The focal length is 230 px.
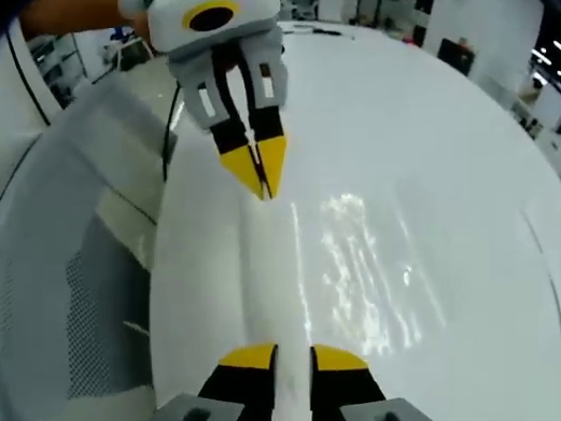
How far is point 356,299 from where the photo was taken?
0.181 metres

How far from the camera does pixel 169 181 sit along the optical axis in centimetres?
26.9

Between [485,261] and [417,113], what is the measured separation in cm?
32.4

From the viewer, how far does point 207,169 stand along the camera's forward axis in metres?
0.278

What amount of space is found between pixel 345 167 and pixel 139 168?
1.106ft

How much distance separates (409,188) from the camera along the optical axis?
0.839 ft

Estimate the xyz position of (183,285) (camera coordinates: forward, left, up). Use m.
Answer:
(0.191, 0.091, -0.068)

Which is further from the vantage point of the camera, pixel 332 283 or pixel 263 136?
pixel 332 283

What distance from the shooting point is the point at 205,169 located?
27.8 centimetres

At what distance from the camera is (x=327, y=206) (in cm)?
24.0

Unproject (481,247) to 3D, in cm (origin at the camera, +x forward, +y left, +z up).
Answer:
(20.4, -25.6, -3.8)

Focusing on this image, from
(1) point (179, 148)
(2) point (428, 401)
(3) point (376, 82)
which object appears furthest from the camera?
(3) point (376, 82)

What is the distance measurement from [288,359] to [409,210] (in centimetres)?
20.6

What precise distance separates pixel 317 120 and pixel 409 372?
35.1 cm

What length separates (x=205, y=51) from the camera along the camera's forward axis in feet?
0.401

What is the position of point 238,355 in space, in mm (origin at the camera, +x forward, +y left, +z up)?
(82, 19, -62)

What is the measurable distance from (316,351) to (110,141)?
38.6 centimetres

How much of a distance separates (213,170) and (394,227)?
22.3cm

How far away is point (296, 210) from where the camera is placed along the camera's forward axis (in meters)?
0.237

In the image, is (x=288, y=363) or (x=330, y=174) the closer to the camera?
(x=288, y=363)

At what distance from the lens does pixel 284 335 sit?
0.544ft

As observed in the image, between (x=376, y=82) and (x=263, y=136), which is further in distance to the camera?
(x=376, y=82)

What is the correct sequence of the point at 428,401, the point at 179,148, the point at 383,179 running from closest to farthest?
the point at 428,401, the point at 383,179, the point at 179,148
